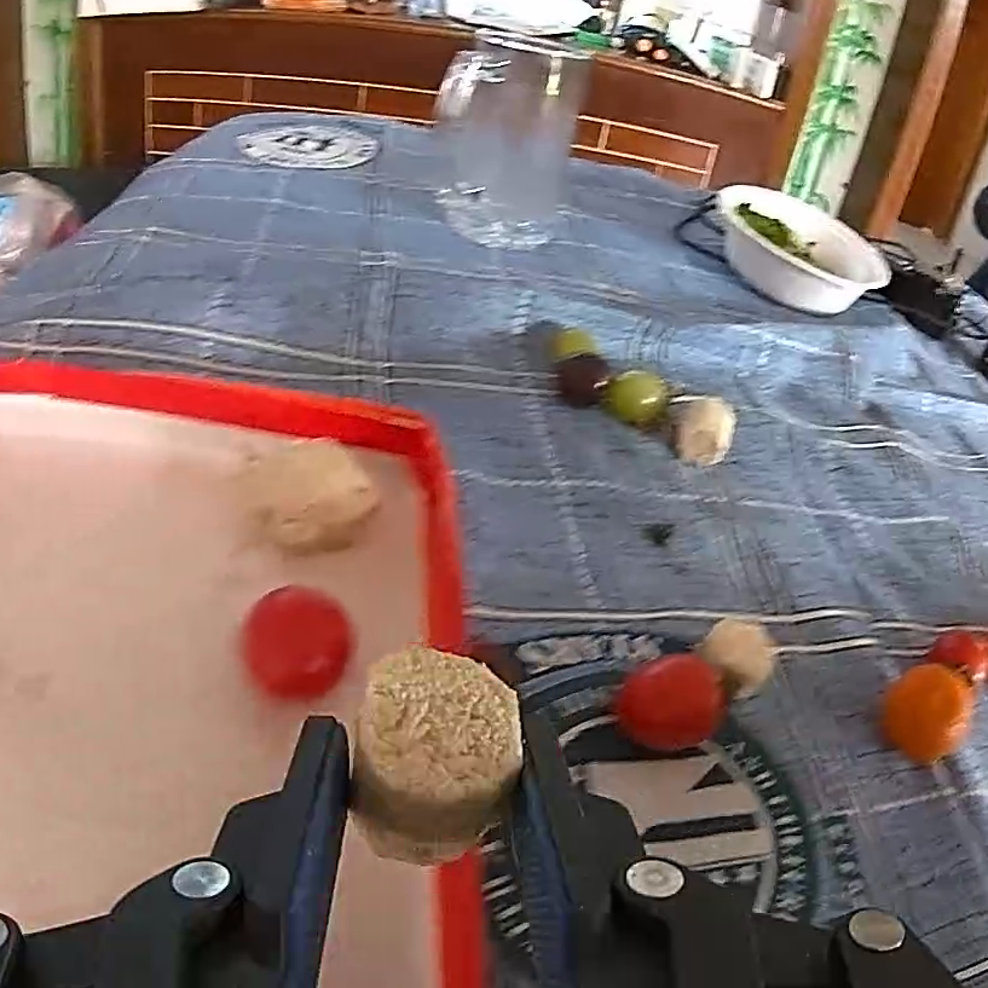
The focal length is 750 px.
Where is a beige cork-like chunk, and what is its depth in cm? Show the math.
Pixel: (442, 745)
Edge pixels: (351, 737), (515, 780)
Size in pixels = √((515 − 351)² + (780 − 737)²) = 170 px
True size ≈ 2.4 cm
Depth = focal length × true size / size in pixels = 750 × 2.4 / 170 = 10.6 cm
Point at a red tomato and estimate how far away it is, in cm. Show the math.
Pixel: (296, 642)
Edge pixels: (297, 587), (297, 702)
Size in pixels = 702 − 587 = 115 px
True size ≈ 3.2 cm
Depth = focal length × true size / size in pixels = 750 × 3.2 / 115 = 20.9 cm
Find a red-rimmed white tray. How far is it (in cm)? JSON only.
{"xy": [28, 381], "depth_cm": 26.3}
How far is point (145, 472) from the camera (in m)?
0.27
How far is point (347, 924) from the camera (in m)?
0.17
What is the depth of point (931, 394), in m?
0.44
